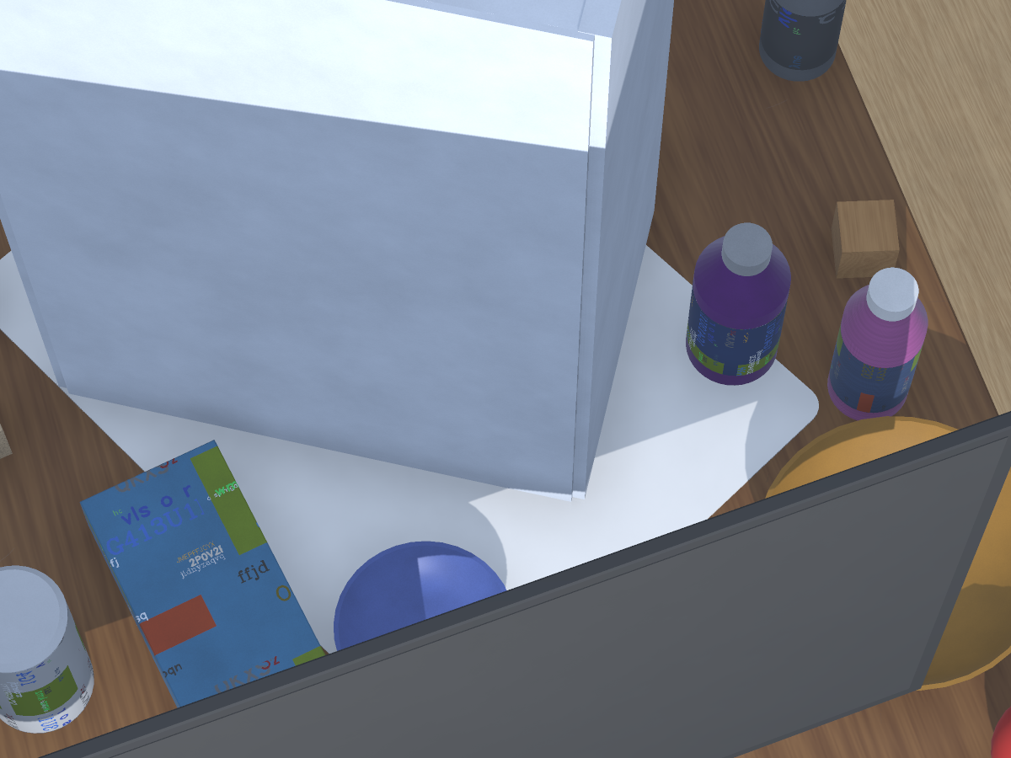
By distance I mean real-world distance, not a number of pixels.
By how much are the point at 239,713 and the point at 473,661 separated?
11.6 cm

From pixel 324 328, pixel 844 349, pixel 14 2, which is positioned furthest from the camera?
pixel 844 349

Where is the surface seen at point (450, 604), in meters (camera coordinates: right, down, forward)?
(-0.034, 0.141, 1.763)

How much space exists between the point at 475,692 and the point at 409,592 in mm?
449

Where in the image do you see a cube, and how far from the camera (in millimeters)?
(864, 237), 1836 millimeters

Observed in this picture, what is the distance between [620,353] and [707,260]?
0.12 meters

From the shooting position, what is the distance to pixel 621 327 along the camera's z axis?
5.904 ft

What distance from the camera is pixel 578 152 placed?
1391 mm

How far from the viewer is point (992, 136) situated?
2.77 m

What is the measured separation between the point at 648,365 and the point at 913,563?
18.35 inches

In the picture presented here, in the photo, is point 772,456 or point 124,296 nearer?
point 124,296

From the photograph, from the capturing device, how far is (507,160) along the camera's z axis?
1414 millimetres

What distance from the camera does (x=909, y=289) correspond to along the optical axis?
170.7cm

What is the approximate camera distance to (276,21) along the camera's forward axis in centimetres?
134.4

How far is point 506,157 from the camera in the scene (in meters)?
1.41

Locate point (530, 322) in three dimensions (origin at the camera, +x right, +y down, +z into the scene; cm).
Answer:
(1.4, -3.1, 157.6)

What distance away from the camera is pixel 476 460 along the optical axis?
5.811 ft

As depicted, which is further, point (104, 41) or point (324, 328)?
point (324, 328)
